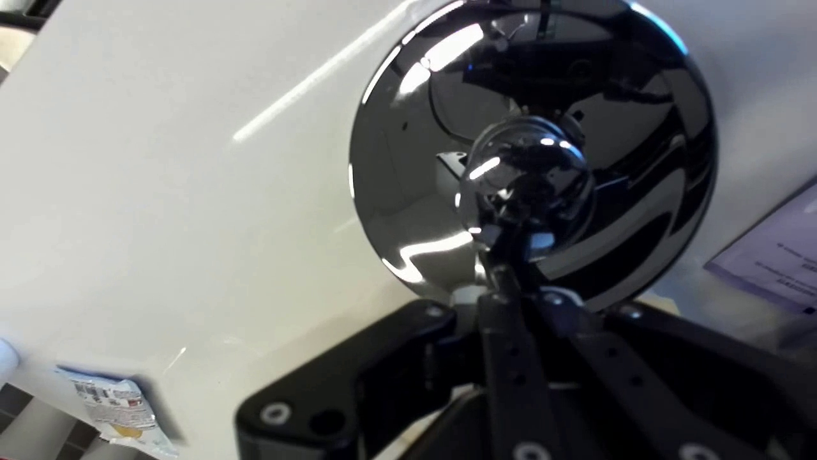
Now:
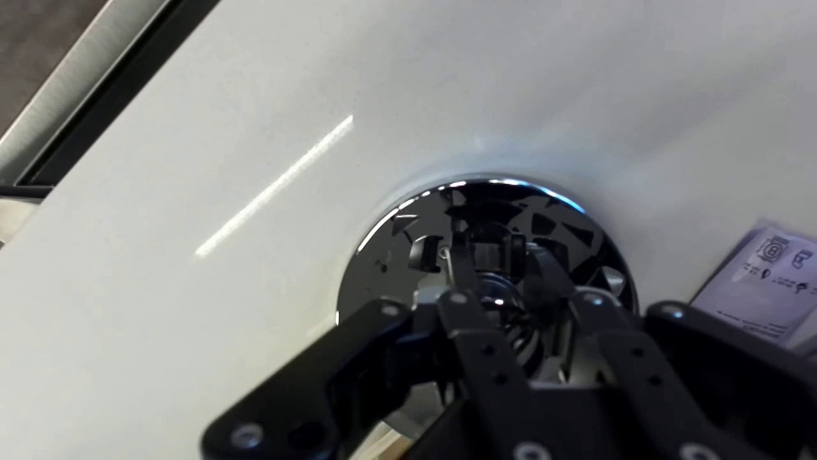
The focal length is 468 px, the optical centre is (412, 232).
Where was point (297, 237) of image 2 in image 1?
[316, 101]
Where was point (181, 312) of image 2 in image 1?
[192, 171]
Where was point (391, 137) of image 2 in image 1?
out of view
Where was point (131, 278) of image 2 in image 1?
[141, 128]
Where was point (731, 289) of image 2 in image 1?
[801, 220]
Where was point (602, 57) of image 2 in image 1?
out of view
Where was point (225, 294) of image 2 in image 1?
[237, 157]
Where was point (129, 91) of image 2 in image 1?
out of view
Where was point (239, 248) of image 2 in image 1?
[253, 106]
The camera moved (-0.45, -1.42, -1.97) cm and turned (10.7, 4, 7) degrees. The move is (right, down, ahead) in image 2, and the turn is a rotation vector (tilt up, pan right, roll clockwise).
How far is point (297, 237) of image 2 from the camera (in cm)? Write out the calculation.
Same point in image 1: (316, 101)
Lens distortion: small
Without the rotation = (316, 101) rotated by (-10.7, -4, -7) degrees = (275, 204)
Parallax in y = 204 - 237 = -33 px
Pixels from centre = 204 - 232 = -28 px
Depth = (focal length × move down - pixels from centre × move ahead) / parallax = (468 × (-1.42) - (-28) × (-1.97)) / (-33) = (-664.56 - 55.16) / (-33) = -719.72 / (-33) = 21.8 cm
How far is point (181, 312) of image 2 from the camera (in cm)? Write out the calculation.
Same point in image 1: (192, 171)
Lens distortion: small
Without the rotation = (192, 171) rotated by (-10.7, -4, -7) degrees = (150, 288)
Parallax in x = 150 - 181 = -31 px
Pixels from centre = 150 - 412 = -262 px
Depth = (focal length × move right - pixels from centre × move ahead) / parallax = (468 × (-0.45) - (-262) × (-1.97)) / (-31) = (-210.6 - 516.14) / (-31) = -726.74 / (-31) = 23.4 cm
